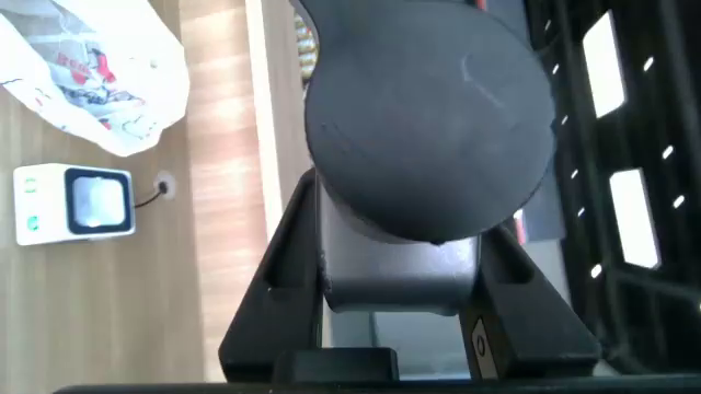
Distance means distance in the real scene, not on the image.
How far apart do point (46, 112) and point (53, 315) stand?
263mm

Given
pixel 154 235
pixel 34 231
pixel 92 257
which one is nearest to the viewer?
pixel 34 231

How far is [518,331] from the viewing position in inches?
2.86

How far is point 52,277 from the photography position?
46.7cm

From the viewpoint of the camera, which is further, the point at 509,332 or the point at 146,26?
the point at 146,26

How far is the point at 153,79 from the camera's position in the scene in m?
0.584

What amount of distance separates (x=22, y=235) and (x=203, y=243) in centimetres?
33.6

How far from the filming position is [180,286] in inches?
27.64

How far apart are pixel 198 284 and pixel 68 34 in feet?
1.575

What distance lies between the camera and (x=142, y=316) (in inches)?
24.12

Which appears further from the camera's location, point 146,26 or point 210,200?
point 210,200

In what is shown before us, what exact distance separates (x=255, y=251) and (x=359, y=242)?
0.654m

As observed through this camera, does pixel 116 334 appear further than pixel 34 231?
Yes

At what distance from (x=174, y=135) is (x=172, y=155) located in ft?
0.174

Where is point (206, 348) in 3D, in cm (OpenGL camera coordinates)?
(-28.8, -30.9, -71.0)

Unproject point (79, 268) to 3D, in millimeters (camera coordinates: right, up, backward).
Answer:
(-390, -106, -507)

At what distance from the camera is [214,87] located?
0.764 m

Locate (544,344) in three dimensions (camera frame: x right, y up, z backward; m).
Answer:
(0.039, -0.030, -0.070)

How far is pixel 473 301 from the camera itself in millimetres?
88

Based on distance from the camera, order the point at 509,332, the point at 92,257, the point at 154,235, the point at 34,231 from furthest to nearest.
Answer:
the point at 154,235 → the point at 92,257 → the point at 34,231 → the point at 509,332

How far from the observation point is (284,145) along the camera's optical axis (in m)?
0.588

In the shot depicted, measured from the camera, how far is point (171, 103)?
1.920ft

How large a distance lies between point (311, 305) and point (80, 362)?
591 millimetres
